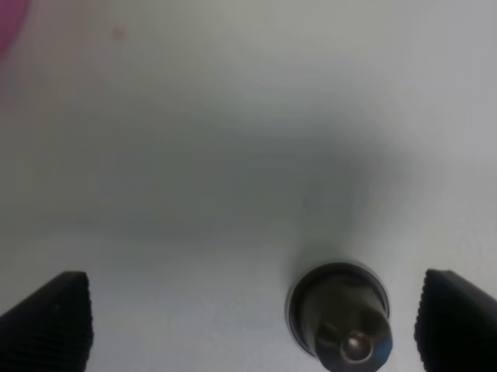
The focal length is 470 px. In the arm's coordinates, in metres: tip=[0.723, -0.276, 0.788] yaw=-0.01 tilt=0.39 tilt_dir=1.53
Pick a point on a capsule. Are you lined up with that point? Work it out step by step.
Capsule: at (340, 318)
Where the gripper would land: (258, 273)
Offset right in the image ≈ 0.022 m
Offset up in the image ≈ -0.007 m
Image right, in the arm's axes = (cos(yaw), sin(yaw)) = (cos(-0.01), sin(-0.01)) = (1.000, -0.010)
Image up, in the arm's axes = (-sin(yaw), cos(yaw)) = (0.010, 1.000)
Move = offset right * image right + offset up * image up = 0.022 * (1.000, -0.010) + (-0.007) * (0.010, 1.000) = (0.022, -0.007) m
New position = tip + move = (0.723, -0.276) + (0.022, -0.007) = (0.745, -0.283) m
Length of the move = sqrt(0.022^2 + (-0.007)^2) = 0.023 m
Lined up (within 0.02 m)? 0.023 >= 0.02, so no
